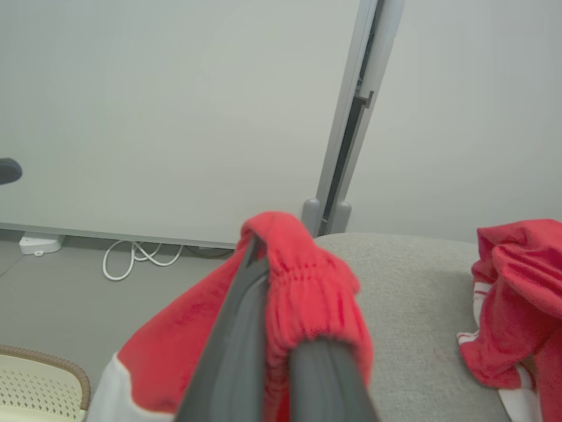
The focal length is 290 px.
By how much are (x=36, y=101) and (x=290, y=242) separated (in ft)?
2.414

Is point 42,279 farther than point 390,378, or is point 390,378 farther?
point 42,279

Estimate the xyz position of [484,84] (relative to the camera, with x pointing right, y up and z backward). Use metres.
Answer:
(0.418, 0.260, -0.571)

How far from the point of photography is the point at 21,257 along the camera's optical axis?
73.8 cm

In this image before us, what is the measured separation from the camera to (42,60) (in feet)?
1.713

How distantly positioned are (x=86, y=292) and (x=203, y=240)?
0.301 m

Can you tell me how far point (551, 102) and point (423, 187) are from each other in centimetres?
31.6

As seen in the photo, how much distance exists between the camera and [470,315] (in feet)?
0.951

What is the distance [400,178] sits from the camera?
27.11 inches

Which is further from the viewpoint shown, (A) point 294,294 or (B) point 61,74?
(B) point 61,74

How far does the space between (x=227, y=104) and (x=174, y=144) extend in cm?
15.1

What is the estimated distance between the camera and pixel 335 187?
27.89 inches

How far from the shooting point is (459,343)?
252mm

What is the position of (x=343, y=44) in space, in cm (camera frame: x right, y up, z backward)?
(11.7, 31.3, -53.0)

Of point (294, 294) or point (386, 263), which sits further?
point (386, 263)

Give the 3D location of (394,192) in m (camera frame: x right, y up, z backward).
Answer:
(0.283, 0.046, -0.711)

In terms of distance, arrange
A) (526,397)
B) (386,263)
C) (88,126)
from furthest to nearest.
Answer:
(88,126) > (386,263) > (526,397)

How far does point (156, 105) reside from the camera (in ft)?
1.895

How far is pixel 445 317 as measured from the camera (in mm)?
286

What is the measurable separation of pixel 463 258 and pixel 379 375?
0.232 m

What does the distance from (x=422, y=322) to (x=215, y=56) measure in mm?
544

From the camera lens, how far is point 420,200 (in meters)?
0.724

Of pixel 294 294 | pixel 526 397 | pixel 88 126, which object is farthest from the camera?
pixel 88 126
